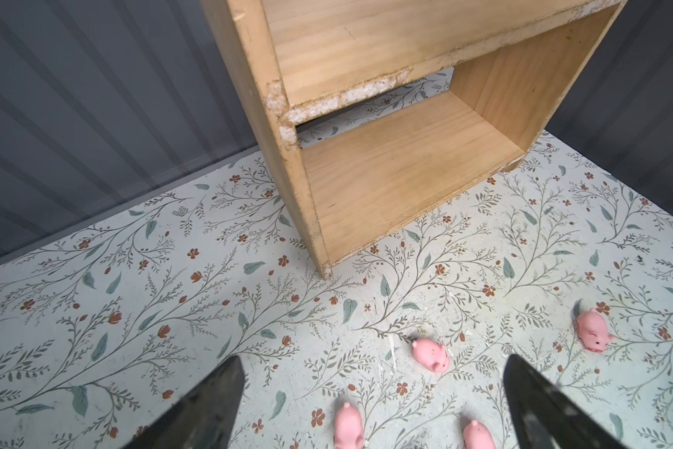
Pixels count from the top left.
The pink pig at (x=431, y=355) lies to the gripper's right.
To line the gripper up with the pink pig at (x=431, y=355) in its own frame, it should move 74 millimetres right and 195 millimetres down.
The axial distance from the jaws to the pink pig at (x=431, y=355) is 156 millimetres.
